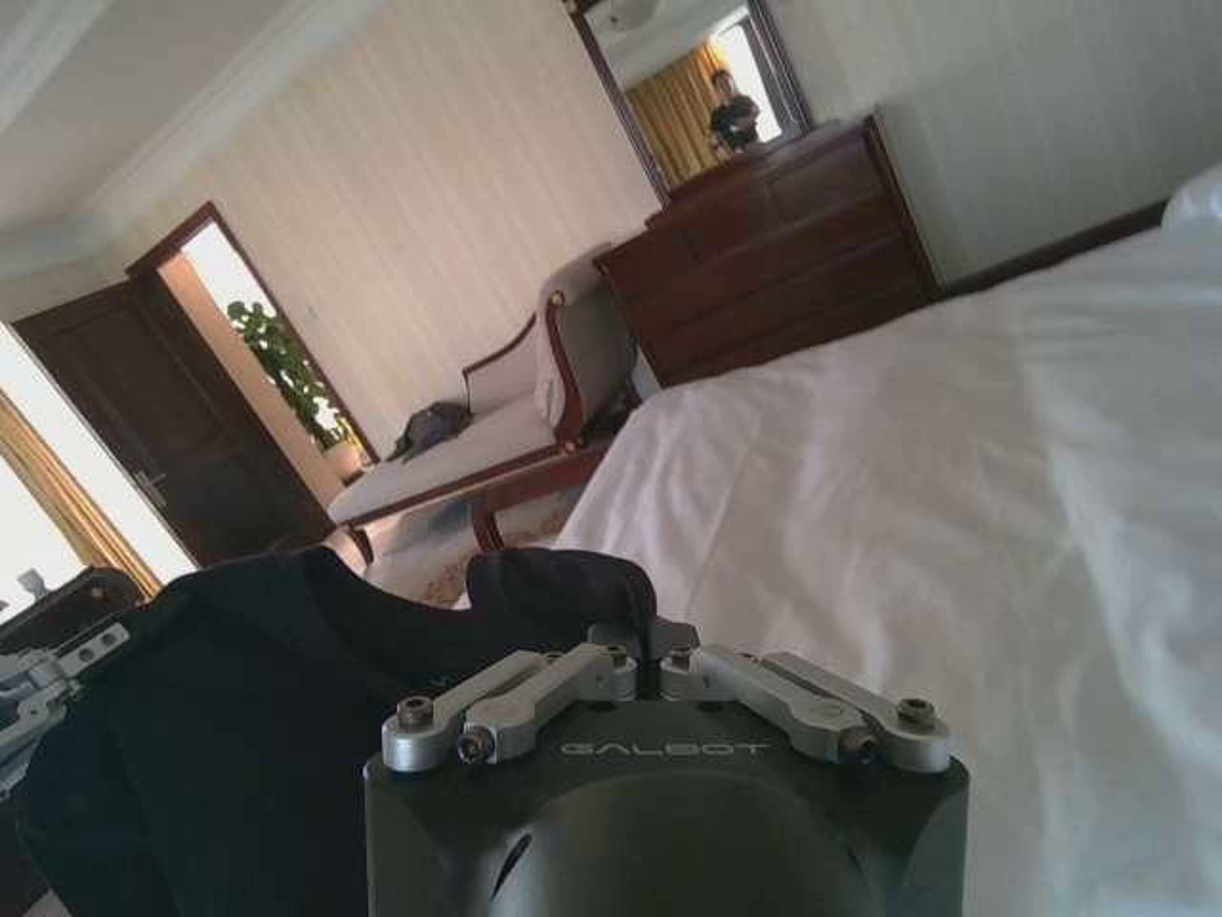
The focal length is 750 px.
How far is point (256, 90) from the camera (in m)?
3.76
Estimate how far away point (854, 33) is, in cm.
282.6
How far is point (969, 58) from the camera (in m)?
2.74
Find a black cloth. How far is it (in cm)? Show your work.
Location: (722, 123)
Opposite edges: (734, 98), (734, 149)
Apparent size = 149 − 98 = 51 px
Real size ≈ 19.8 cm
Depth = focal length × real size / apparent size = 750 × 19.8 / 51 = 291.2 cm
